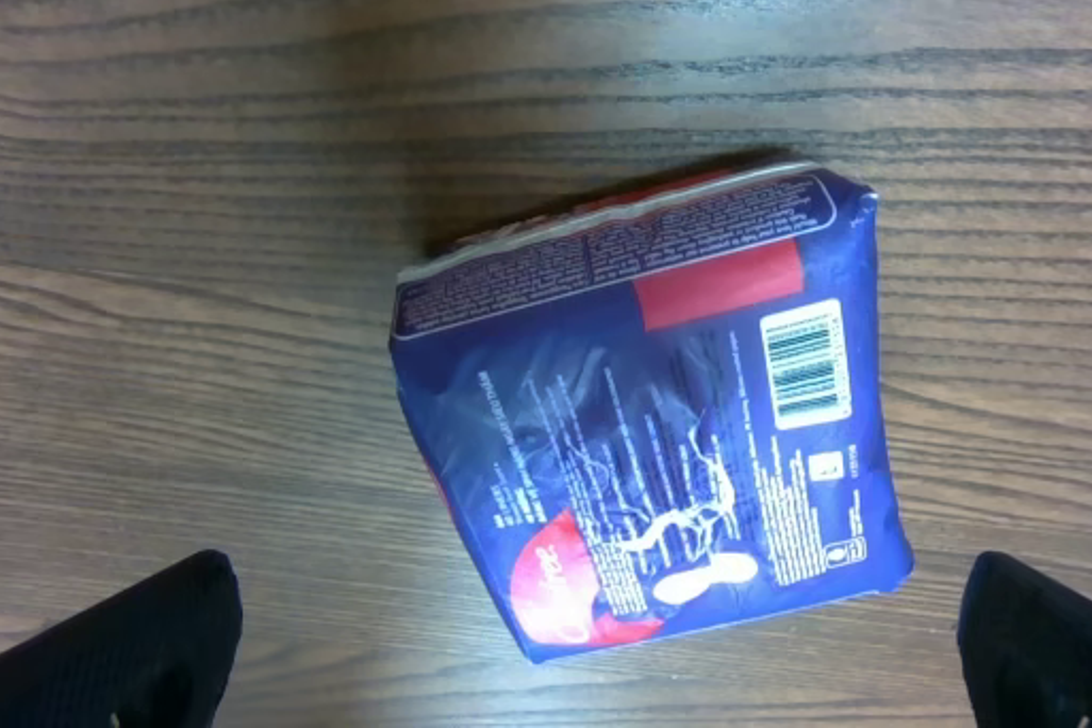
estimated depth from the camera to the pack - 16cm
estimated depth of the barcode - 16cm
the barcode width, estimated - 2cm
